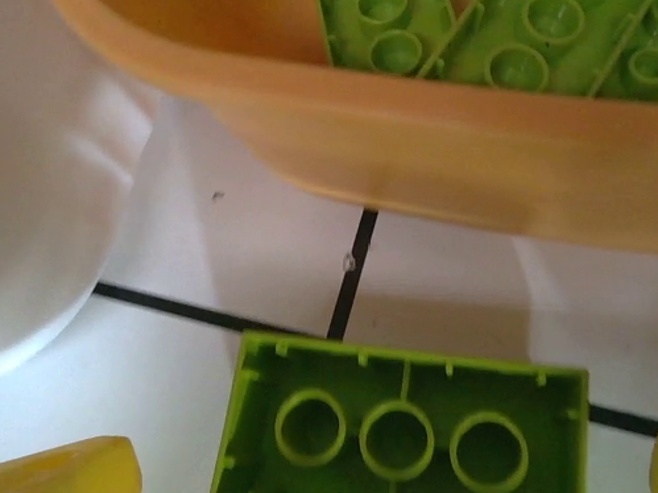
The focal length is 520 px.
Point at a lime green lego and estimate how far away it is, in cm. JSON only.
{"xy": [451, 450], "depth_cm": 9.0}
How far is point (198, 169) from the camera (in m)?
0.141
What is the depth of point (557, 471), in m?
0.089
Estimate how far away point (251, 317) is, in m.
0.126
